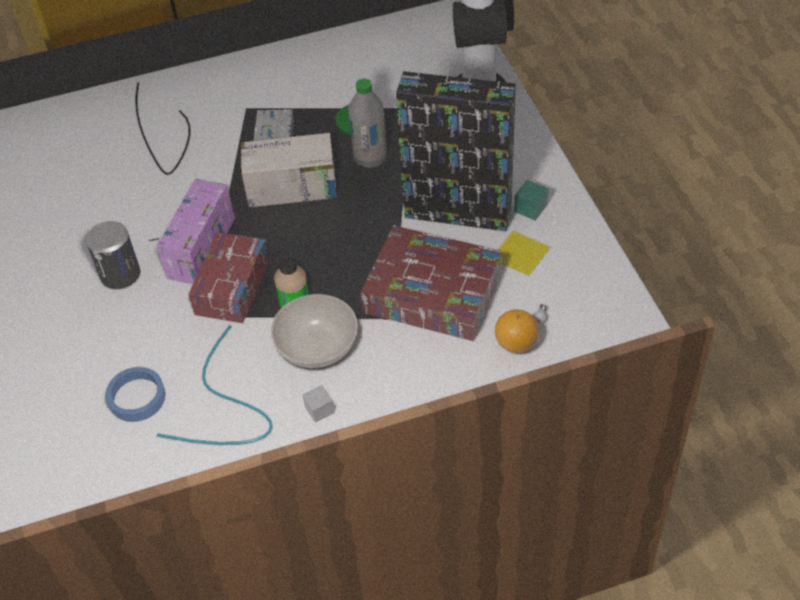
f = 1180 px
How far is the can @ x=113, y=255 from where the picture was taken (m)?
About 2.04 m
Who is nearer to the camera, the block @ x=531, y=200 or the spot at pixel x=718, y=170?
The block @ x=531, y=200
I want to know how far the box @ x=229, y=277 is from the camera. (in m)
About 2.04 m
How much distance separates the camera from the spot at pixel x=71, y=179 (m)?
About 2.30 m
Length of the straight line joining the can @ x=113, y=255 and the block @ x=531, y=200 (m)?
About 0.75 m
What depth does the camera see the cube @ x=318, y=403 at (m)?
About 1.90 m
